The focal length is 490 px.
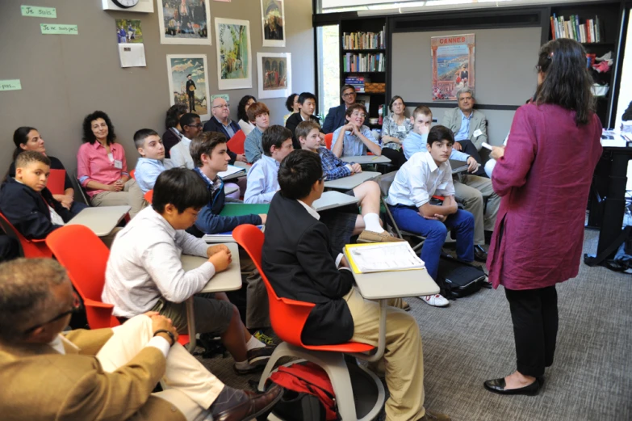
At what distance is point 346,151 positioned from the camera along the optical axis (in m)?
5.18

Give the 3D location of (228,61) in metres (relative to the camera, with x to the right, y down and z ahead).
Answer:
(-1.09, -1.86, 6.12)

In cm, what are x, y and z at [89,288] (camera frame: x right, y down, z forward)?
(-94, 32, 204)

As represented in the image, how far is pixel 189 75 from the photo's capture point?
18.5ft

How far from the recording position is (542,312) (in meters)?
2.38

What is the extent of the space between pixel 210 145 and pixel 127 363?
1729 mm

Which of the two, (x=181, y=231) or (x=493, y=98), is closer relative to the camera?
(x=181, y=231)

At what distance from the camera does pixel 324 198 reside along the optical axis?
11.0 ft

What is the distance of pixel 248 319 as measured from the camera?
9.42 ft

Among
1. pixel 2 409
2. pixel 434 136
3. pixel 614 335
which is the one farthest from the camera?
pixel 434 136

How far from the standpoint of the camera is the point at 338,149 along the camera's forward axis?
16.0 feet

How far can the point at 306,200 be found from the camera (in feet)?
7.13

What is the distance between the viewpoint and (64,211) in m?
3.63

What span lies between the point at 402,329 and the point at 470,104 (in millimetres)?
4737

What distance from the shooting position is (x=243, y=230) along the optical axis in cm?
212

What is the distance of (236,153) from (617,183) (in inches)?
144

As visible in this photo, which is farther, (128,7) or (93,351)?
(128,7)

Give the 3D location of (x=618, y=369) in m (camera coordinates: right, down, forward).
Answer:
(1.62, 0.85, 2.63)

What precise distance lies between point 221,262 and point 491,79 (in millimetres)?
5369

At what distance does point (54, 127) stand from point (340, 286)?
3.62 m

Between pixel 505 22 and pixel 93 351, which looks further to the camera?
pixel 505 22

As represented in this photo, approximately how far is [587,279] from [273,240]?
114 inches

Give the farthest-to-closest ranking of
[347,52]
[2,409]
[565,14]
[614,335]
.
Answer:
1. [347,52]
2. [565,14]
3. [614,335]
4. [2,409]
